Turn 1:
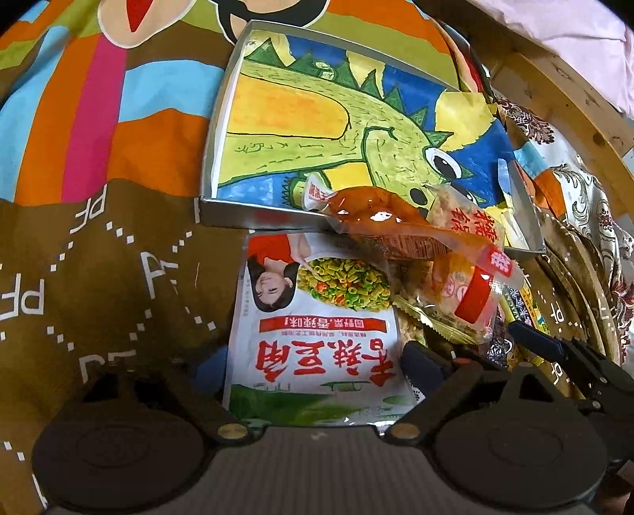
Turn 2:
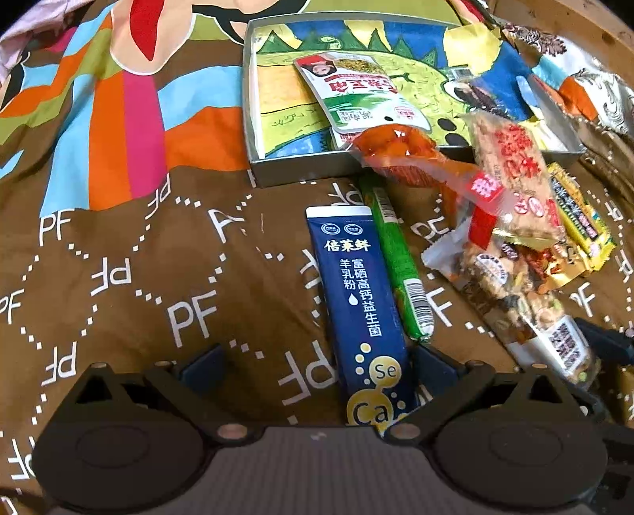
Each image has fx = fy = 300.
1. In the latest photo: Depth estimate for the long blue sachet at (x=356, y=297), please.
I'd estimate 0.156 m.
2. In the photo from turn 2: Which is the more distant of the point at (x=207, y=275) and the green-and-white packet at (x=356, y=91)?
The green-and-white packet at (x=356, y=91).
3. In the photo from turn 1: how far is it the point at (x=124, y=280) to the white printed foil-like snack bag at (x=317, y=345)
Looks like 0.107 m.
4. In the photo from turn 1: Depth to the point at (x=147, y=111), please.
Approximately 0.176 m.
